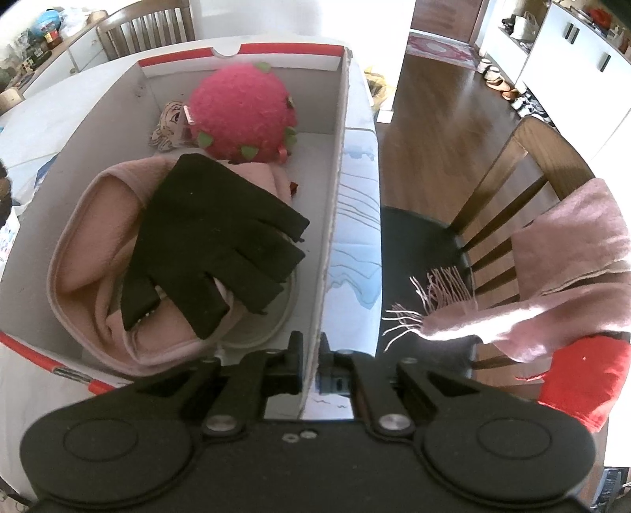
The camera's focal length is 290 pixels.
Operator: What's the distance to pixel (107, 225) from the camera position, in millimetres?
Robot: 174
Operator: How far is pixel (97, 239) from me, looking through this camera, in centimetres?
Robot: 17.1
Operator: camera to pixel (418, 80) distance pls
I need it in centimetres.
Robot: 155.3
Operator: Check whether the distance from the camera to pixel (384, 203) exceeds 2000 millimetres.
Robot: No.
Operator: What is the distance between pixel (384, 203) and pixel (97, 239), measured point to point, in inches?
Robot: 43.6
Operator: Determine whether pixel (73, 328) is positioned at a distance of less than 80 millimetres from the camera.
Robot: No.
